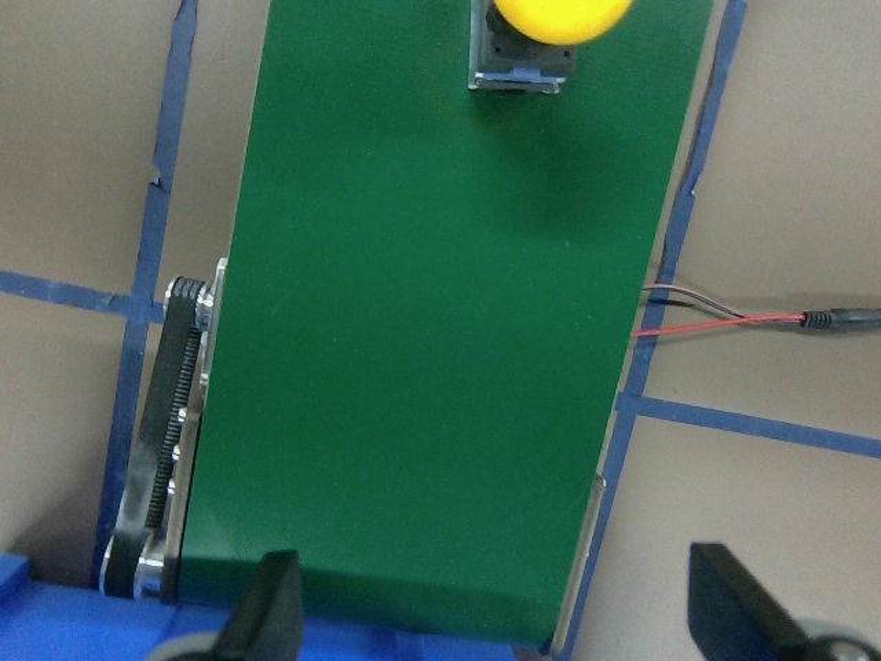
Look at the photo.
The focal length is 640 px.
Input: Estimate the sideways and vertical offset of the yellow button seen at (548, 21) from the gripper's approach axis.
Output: 1.5 centimeters to the right / 13.6 centimeters up
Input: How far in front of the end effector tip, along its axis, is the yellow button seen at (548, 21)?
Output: 1.9 centimeters
